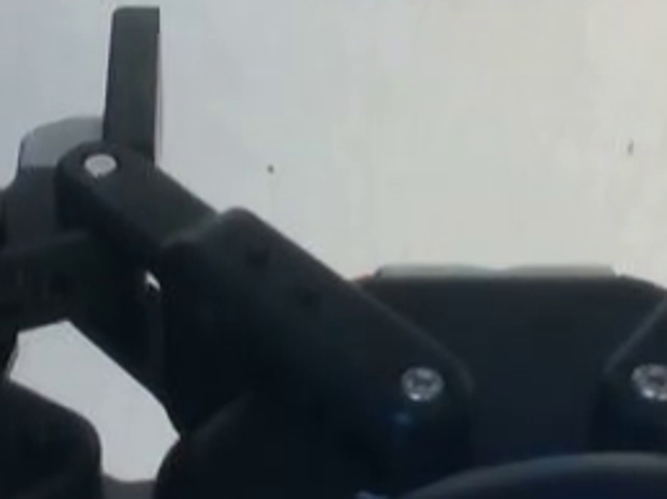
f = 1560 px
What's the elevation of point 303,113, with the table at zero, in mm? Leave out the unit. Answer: 0
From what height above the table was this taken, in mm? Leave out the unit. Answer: 412
